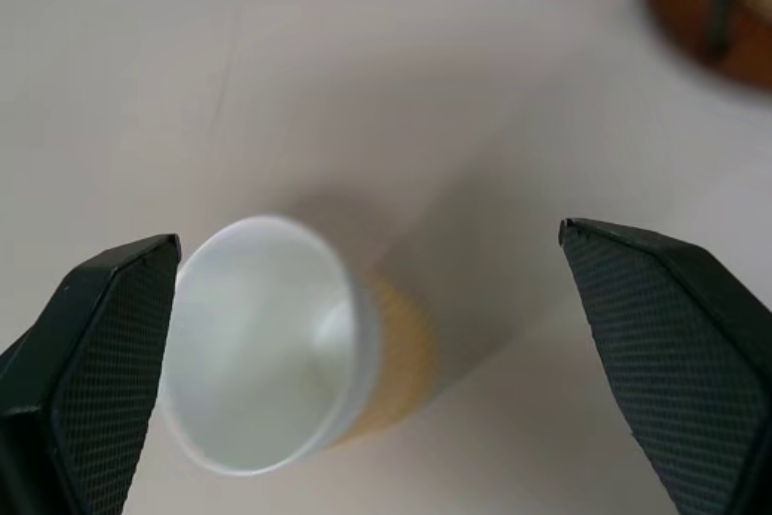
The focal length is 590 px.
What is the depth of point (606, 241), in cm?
9.0
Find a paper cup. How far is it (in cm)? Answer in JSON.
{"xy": [294, 356], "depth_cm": 22.4}
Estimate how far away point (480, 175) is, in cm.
23.3
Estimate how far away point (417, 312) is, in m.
0.230
